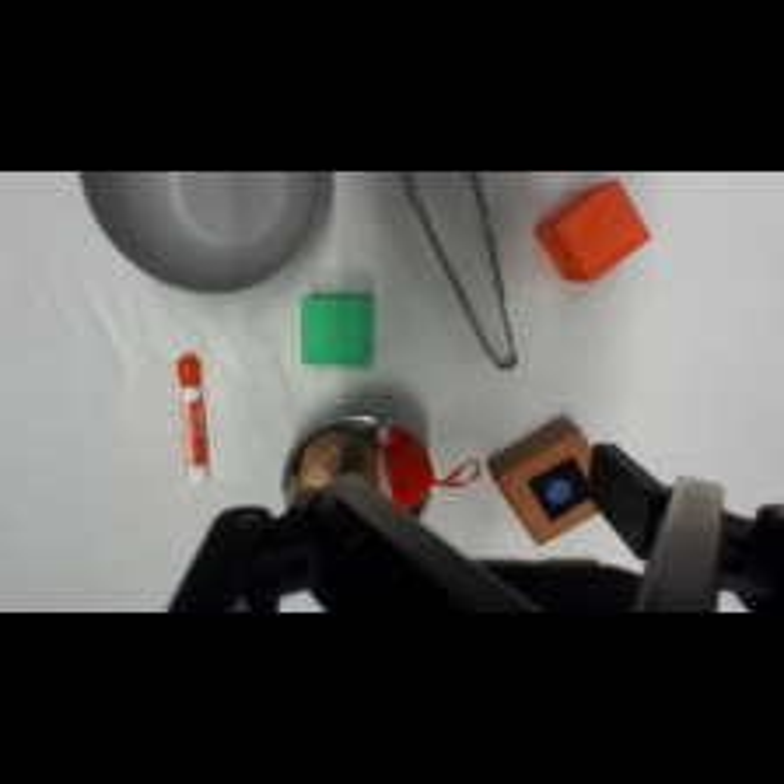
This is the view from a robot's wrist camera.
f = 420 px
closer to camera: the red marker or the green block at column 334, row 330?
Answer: The green block.
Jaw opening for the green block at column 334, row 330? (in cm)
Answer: Approx. 5.7 cm.
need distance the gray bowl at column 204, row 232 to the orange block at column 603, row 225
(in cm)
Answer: Approx. 33.2 cm.
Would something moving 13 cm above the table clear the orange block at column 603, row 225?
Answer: Yep.
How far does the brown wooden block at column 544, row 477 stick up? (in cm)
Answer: Approx. 4.3 cm.
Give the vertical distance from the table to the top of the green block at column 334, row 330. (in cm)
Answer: Approx. 5.0 cm.
